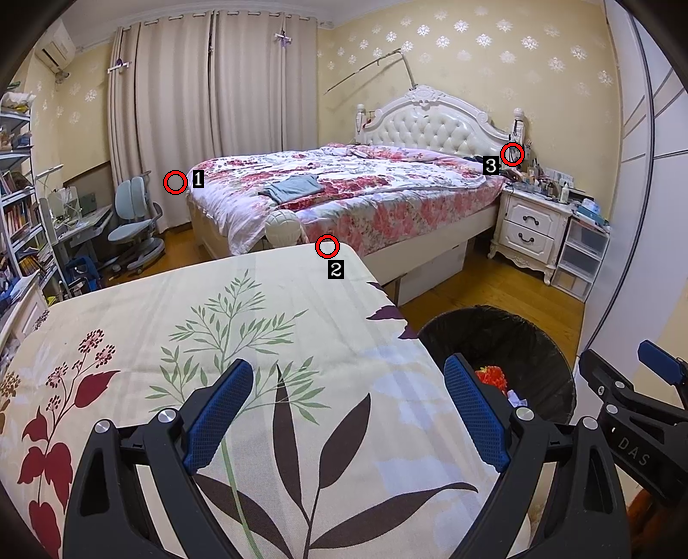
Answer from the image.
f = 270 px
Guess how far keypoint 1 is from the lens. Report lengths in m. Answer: 2.15 metres.
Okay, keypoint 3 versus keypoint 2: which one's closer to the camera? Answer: Keypoint 2.
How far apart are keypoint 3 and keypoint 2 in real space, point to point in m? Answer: 1.98 metres.
